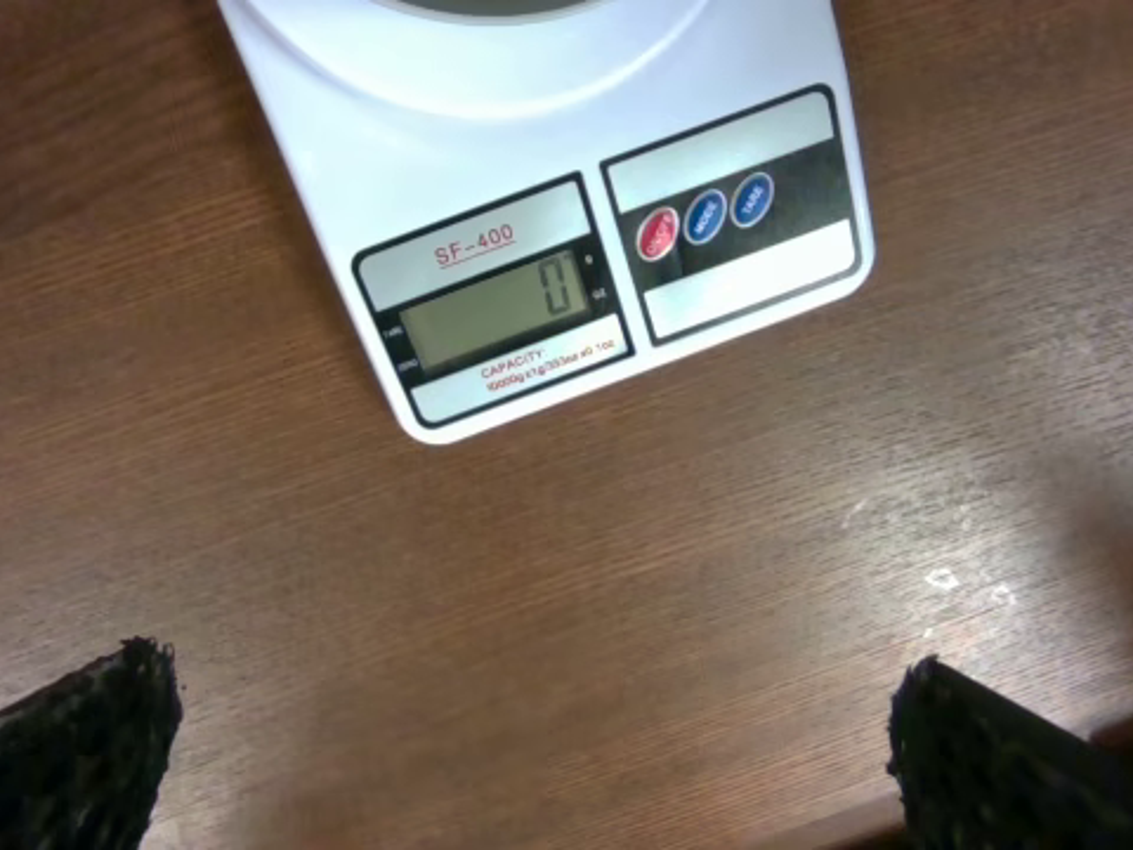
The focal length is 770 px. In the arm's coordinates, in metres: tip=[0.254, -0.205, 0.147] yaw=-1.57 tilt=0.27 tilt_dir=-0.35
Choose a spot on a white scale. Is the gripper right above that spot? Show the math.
White scale: at (577, 164)
Where the gripper would land: (502, 431)
Gap right in the image ≈ 0.020 m
Gap up in the image ≈ 0.081 m
Image right, in the arm's axes = (cos(yaw), sin(yaw)) = (cos(-1.57), sin(-1.57)) = (0.001, -1.000)
Image up, in the arm's axes = (-sin(yaw), cos(yaw)) = (1.000, 0.001)
Move = gap right × image right + gap up × image up = 0.020 × (0.001, -1.000) + 0.081 × (1.000, 0.001) = (0.081, -0.020) m
New position = tip + move = (0.254, -0.205) + (0.081, -0.020) = (0.335, -0.225) m
Length of the move = √(0.081² + (-0.020)²) = 0.083 m
Lined up (within 0.02 m)? 0.083 ≥ 0.02, so no
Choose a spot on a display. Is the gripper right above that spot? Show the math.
Display: at (525, 298)
Where the gripper would land: (502, 431)
Gap right in the image ≈ 0.006 m
Gap up in the image ≈ 0.044 m
Image right, in the arm's axes = (cos(yaw), sin(yaw)) = (cos(-1.57), sin(-1.57)) = (0.001, -1.000)
Image up, in the arm's axes = (-sin(yaw), cos(yaw)) = (1.000, 0.001)
Move = gap right × image right + gap up × image up = 0.006 × (0.001, -1.000) + 0.044 × (1.000, 0.001) = (0.044, -0.006) m
New position = tip + move = (0.254, -0.205) + (0.044, -0.006) = (0.298, -0.211) m
Length of the move = √(0.044² + (-0.006)²) = 0.044 m
Lined up (within 0.02 m)? 0.044 ≥ 0.02, so no
